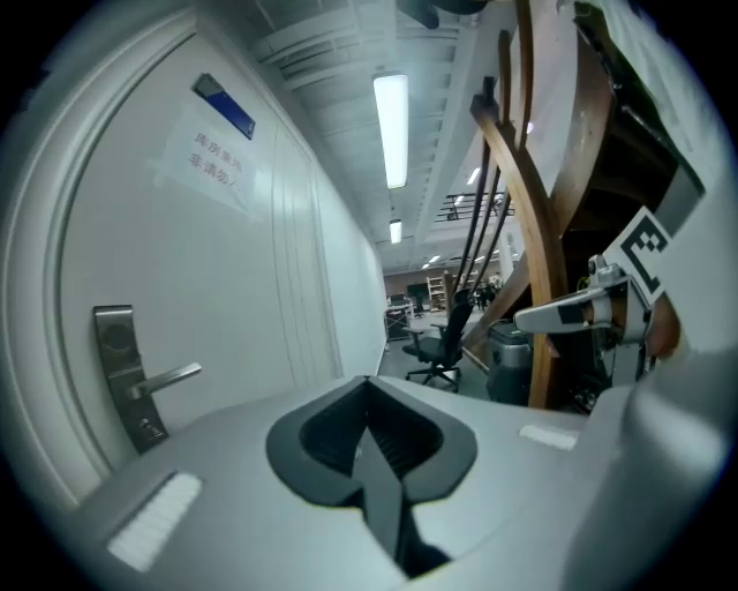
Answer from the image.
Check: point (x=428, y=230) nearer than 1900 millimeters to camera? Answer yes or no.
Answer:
No
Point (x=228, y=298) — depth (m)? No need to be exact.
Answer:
0.36 meters
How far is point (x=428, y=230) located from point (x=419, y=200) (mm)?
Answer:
846 millimeters
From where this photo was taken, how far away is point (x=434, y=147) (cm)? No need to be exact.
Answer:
140 centimeters
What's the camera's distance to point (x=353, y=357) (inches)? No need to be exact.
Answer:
50 inches
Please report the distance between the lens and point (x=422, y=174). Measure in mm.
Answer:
1872 millimeters
